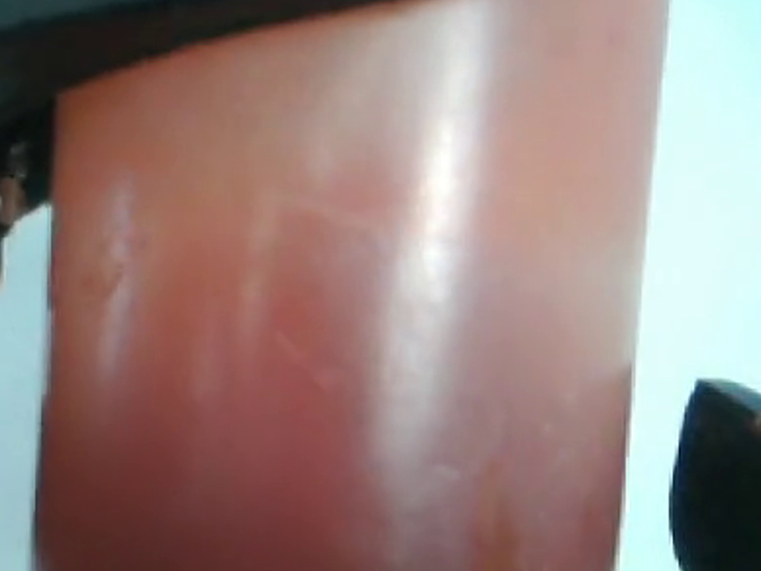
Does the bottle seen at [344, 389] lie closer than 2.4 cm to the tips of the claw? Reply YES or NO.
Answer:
NO
